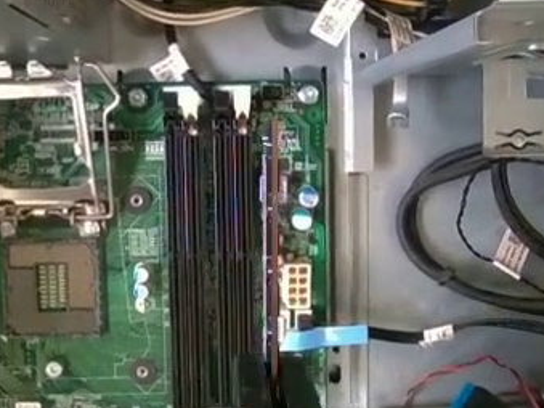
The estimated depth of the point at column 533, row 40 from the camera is 167 mm.
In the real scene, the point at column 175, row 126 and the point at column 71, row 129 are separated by 46 mm, point to point.
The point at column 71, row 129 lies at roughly 261 mm from the camera.
